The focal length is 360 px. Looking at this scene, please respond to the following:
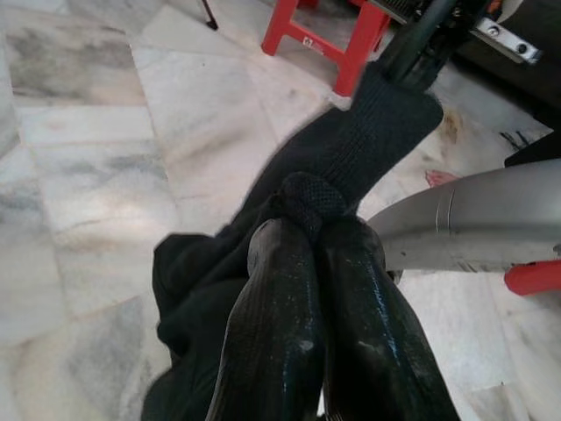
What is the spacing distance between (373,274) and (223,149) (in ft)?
3.10

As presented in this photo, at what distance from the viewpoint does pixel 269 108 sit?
3.569 ft

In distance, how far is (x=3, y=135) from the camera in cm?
85.6

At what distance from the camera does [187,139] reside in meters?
0.96

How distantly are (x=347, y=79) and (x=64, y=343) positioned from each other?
1046 millimetres

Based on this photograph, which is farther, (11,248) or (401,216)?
(11,248)

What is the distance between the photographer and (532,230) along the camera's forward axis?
11.59 inches

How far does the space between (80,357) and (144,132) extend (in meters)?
0.56

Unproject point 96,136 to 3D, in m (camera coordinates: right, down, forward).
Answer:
(-0.479, -0.187, 0.907)

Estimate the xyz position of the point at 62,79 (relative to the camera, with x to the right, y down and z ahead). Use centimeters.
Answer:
(-59.9, -35.3, 95.6)

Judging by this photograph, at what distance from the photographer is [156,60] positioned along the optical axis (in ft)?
3.47

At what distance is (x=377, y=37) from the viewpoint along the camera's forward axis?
1.06 m

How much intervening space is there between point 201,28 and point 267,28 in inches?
8.74

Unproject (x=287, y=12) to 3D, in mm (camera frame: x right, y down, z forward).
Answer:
(17, -600, 1075)

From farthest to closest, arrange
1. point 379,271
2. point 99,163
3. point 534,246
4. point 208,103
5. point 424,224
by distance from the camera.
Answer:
point 208,103 > point 99,163 > point 424,224 > point 534,246 > point 379,271

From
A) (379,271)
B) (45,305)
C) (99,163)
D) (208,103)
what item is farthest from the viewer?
(208,103)

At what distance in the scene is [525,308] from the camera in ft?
3.26

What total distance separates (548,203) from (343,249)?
29.9 centimetres

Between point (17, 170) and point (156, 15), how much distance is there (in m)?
0.66

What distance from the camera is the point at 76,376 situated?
68.1 cm

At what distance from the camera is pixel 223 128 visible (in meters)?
1.01

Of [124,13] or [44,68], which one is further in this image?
[124,13]

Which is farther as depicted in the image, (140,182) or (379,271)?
(140,182)
